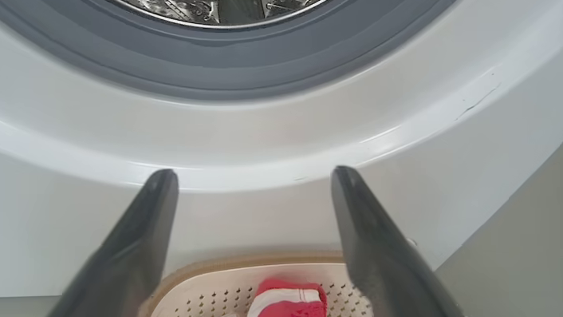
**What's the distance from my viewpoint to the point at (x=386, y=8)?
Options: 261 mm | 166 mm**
261 mm

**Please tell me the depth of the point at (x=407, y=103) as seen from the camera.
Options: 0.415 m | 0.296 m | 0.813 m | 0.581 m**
0.296 m

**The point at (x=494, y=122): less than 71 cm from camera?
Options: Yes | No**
Yes

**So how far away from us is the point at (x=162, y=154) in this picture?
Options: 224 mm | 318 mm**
318 mm

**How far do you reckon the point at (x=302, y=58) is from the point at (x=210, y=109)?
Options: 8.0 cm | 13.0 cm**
8.0 cm

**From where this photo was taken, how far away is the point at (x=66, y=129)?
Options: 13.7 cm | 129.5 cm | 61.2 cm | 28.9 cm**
28.9 cm

